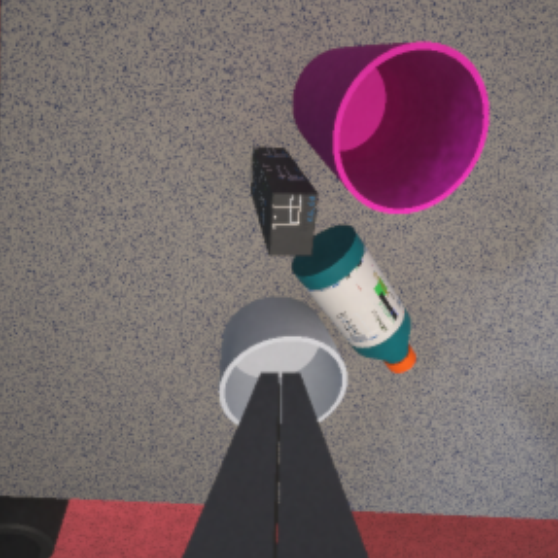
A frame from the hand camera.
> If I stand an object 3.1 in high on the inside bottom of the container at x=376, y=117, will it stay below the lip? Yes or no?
Yes.
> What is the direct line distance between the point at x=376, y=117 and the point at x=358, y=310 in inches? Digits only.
5.8
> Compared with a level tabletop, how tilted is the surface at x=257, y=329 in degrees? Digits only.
88
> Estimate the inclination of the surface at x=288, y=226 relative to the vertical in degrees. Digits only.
90
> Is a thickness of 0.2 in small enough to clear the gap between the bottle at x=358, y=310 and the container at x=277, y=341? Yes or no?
Yes.
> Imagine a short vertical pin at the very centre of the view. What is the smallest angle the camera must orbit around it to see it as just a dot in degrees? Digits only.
29
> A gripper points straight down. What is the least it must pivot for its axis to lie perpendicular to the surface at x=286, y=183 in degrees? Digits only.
89
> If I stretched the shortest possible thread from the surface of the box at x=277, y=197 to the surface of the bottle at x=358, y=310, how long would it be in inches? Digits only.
1.9
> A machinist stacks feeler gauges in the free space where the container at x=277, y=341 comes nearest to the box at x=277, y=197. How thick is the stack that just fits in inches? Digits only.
3.6
